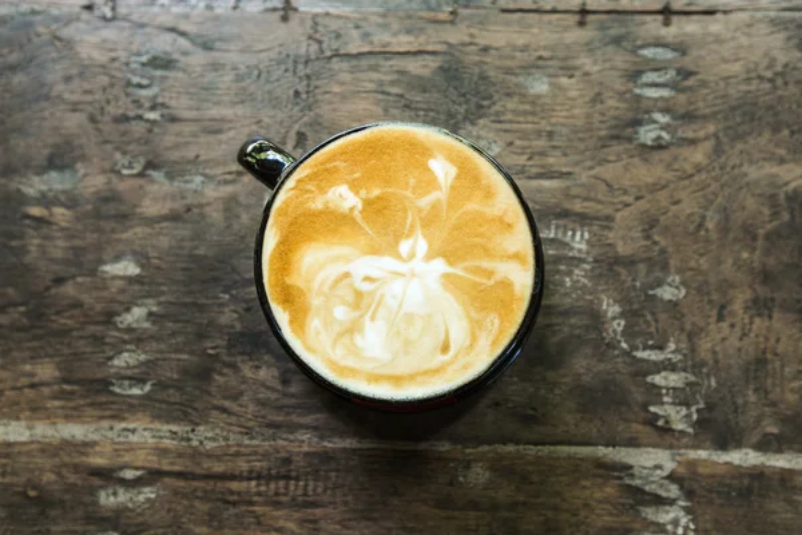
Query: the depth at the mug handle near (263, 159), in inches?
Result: around 15.0 in
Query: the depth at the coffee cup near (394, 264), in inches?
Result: around 14.4 in
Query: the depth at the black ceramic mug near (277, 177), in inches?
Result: around 15.0 in
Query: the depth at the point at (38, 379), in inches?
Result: around 16.5 in
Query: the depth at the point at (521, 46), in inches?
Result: around 16.8 in
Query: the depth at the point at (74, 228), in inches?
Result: around 16.7 in
